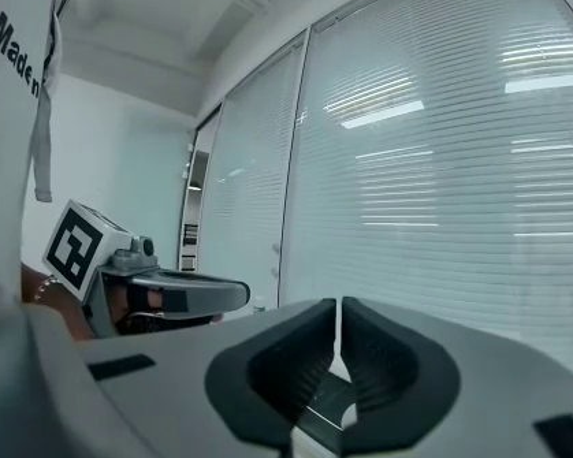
- point (431, 77) distance from viewpoint: 380 mm
- point (289, 85) or point (275, 41) nearer camera: point (289, 85)
- point (265, 267)/point (417, 69) closer to camera: point (417, 69)
- point (275, 41) / point (289, 85) distance: 537 mm
- additional distance point (201, 45) beyond point (369, 79): 1427 mm
- range point (369, 79) to point (431, 77): 221 mm
